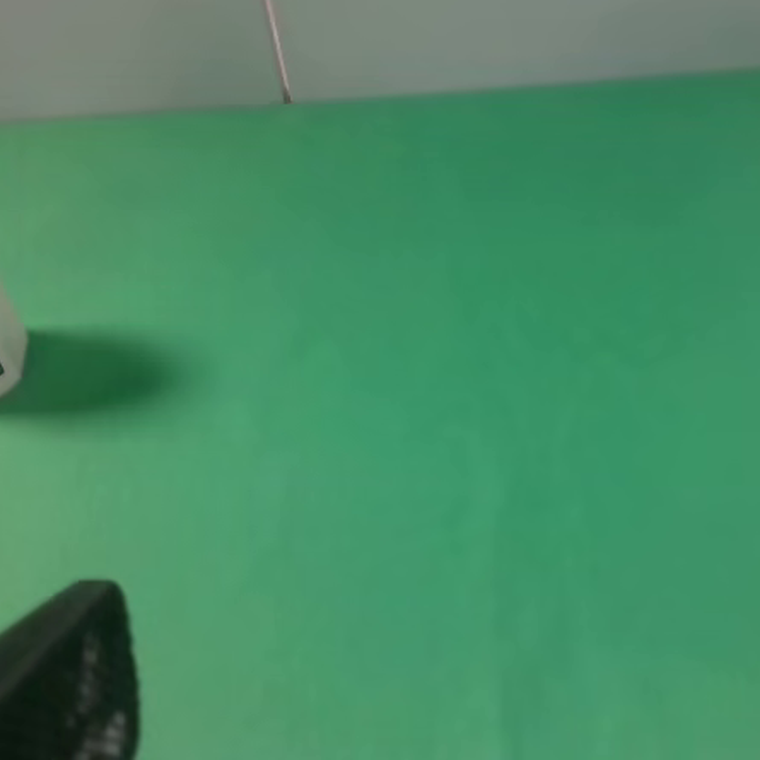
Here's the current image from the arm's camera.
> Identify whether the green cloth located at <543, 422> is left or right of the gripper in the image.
right
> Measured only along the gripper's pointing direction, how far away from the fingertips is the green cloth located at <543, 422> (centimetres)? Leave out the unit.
33.0
